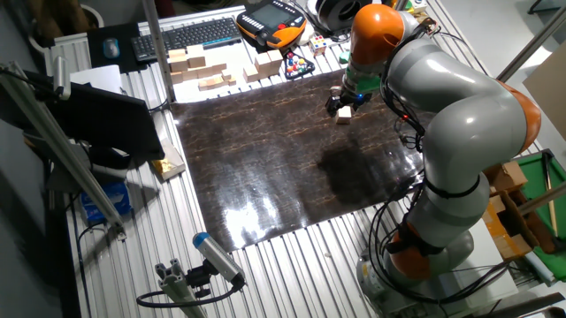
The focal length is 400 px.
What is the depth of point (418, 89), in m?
0.835
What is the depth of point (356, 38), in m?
1.000
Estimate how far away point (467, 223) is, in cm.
85.7
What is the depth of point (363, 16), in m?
0.963
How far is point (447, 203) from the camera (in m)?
0.831
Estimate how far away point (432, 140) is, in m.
0.736
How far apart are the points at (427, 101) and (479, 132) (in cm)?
17.2
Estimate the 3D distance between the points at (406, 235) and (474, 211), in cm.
17.3
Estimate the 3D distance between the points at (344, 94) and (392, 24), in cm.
30.0
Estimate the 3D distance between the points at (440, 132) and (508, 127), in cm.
11.3
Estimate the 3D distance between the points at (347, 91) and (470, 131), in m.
0.544
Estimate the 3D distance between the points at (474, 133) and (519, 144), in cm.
9.5
